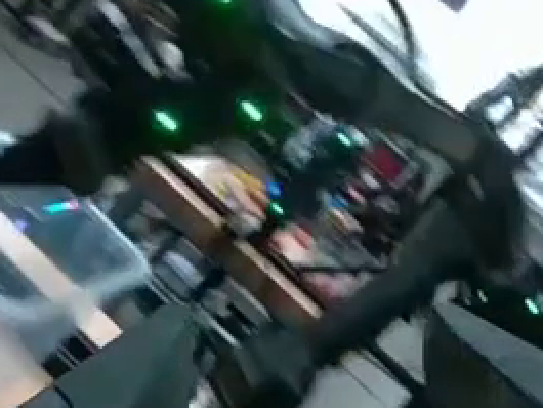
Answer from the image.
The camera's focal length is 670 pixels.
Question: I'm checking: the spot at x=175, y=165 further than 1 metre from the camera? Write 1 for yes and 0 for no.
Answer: 1

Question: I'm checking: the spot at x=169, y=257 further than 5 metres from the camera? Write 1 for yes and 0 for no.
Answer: 0

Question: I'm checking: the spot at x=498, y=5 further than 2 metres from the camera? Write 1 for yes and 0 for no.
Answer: 1

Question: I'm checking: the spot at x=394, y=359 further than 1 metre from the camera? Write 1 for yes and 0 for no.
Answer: 1

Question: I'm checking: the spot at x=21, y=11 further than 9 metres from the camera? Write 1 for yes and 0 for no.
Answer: 0

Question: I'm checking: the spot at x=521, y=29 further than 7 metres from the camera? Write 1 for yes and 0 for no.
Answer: 0

